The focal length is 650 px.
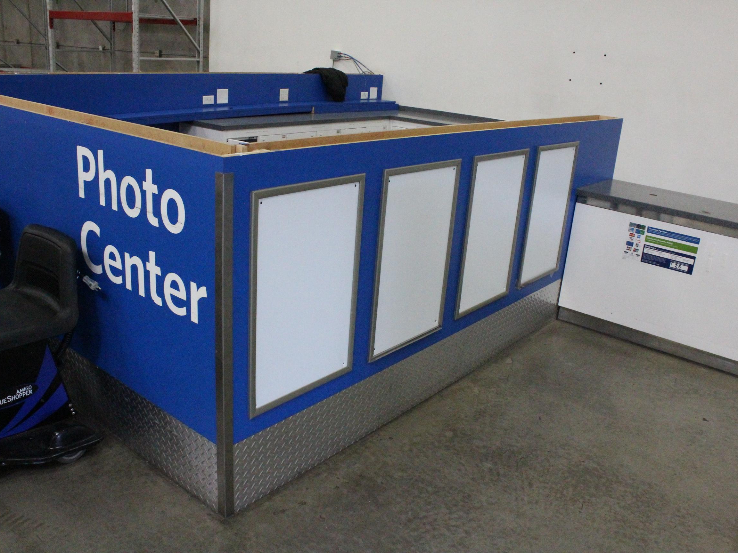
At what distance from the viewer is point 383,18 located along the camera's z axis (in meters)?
5.48

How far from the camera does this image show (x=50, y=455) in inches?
79.9

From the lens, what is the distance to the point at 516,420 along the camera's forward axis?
8.53ft

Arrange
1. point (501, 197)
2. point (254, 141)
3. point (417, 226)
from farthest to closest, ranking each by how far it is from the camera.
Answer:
point (254, 141), point (501, 197), point (417, 226)

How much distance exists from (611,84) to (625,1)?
0.51 meters

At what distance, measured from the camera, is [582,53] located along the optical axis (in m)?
4.42

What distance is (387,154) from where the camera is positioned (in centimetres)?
211

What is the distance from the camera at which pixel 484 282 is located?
2.87m

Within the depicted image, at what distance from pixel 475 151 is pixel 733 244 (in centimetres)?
138

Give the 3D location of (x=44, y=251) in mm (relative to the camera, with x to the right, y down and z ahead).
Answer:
(-1040, -79, 2059)

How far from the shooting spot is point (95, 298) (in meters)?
2.16

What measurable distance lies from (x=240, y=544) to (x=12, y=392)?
2.83ft

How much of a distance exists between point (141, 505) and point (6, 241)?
3.95 ft

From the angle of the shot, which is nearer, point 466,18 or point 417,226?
point 417,226

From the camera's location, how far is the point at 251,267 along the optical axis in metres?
1.74

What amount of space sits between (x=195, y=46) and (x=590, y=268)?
4.88m

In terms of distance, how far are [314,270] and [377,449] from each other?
765 millimetres

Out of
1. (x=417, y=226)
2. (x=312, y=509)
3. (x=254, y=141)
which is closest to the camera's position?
(x=312, y=509)

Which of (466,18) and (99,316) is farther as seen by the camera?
(466,18)

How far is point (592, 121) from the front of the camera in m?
3.35

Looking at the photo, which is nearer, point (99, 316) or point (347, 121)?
point (99, 316)

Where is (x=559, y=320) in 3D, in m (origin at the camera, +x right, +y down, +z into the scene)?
(1.08, 0.25, 3.70)

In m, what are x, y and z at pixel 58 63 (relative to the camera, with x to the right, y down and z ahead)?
(-3.91, -2.69, 8.11)
